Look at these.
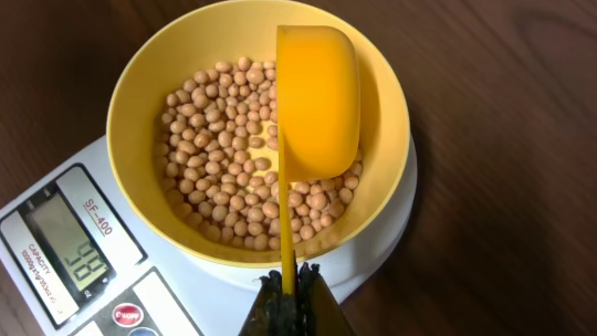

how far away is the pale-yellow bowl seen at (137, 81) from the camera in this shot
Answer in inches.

5.8

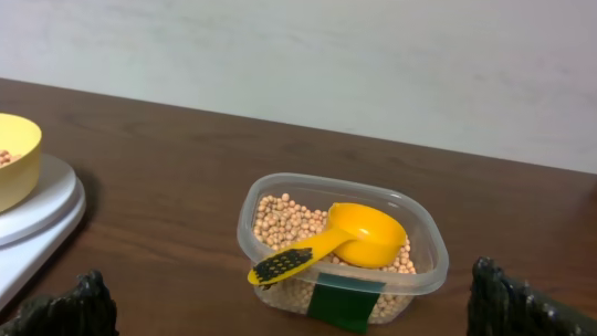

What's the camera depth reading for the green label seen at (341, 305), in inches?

10.5

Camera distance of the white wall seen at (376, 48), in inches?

22.5

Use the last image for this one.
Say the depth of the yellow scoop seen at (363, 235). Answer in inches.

11.3

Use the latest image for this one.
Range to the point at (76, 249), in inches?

12.0

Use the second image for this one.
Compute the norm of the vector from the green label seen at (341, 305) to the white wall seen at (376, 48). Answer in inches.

16.9

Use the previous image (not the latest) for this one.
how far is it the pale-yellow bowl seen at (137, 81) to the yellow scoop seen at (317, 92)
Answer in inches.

3.0

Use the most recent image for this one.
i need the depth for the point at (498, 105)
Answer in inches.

24.5

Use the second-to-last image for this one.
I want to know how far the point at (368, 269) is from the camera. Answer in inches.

7.0

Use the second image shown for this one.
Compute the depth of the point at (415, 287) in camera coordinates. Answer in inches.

9.5

